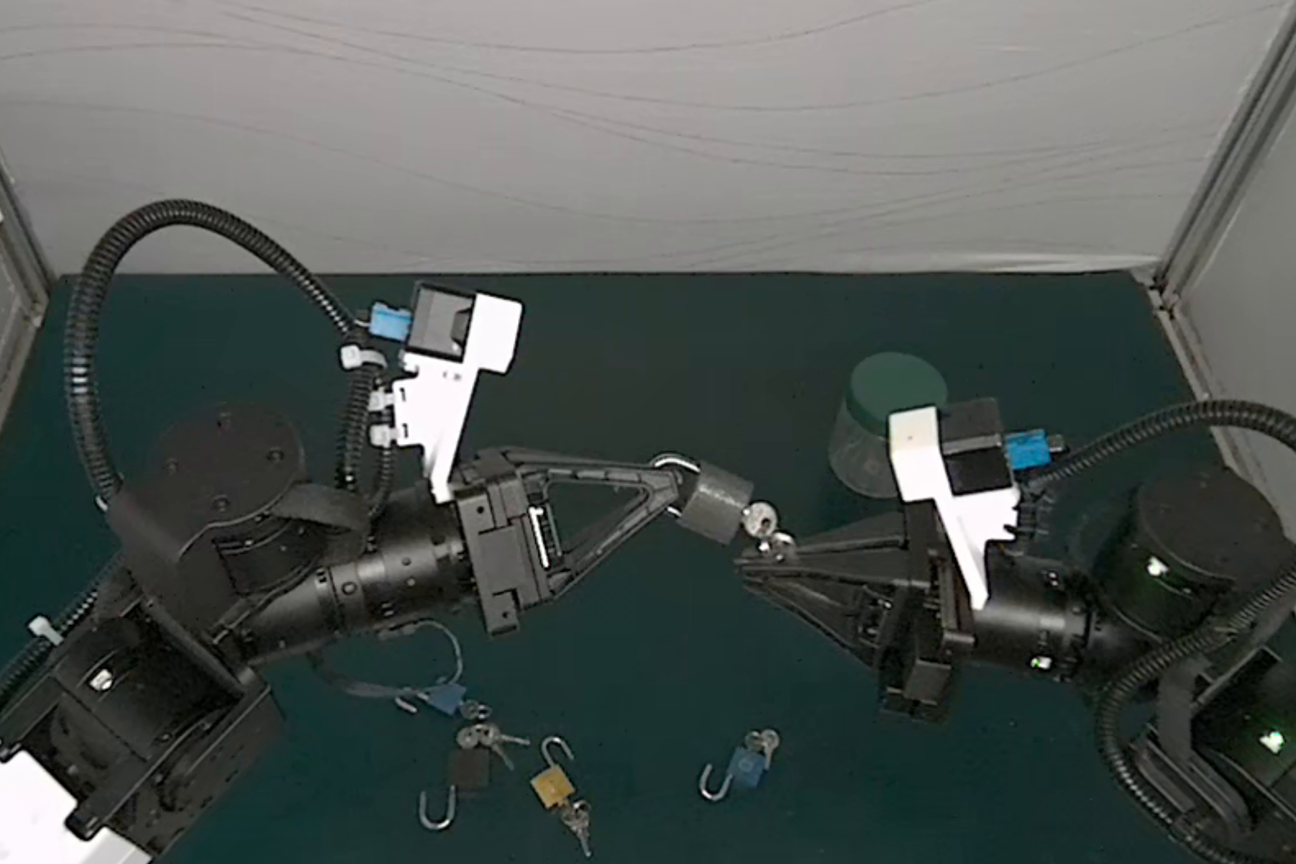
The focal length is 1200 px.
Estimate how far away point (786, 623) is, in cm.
58.5
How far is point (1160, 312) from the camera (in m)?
1.245
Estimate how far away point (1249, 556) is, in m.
0.482
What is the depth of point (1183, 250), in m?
1.231
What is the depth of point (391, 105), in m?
1.107
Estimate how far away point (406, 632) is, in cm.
52.6
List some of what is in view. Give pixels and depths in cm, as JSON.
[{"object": "small blue padlock", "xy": [447, 697], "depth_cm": 94.0}, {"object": "brass padlock with keys", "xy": [553, 789], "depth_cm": 89.2}, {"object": "blue padlock with keys", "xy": [748, 763], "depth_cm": 90.3}]
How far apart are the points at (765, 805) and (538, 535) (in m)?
0.476
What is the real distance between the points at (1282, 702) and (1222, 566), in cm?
9.0
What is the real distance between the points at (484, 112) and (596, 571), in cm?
67.7
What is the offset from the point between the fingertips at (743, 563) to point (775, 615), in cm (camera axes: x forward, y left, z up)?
-0.3, -1.5, -2.5
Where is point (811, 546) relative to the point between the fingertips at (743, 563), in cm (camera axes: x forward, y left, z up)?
-1.4, -3.0, 1.0
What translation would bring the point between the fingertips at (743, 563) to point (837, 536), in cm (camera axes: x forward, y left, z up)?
-1.5, -4.3, 1.5
